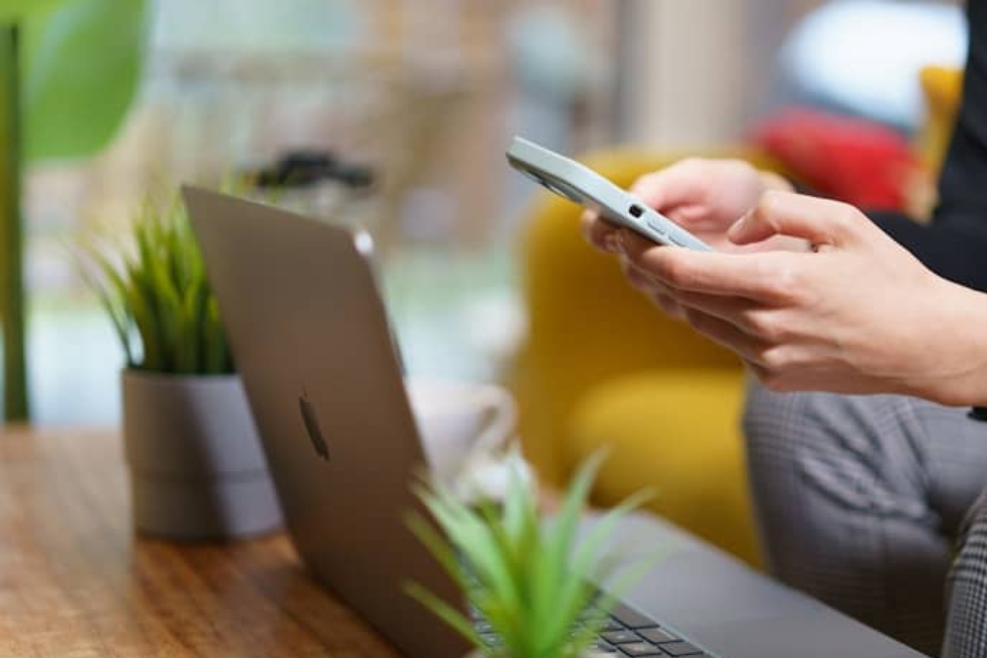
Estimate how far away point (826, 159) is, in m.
2.723
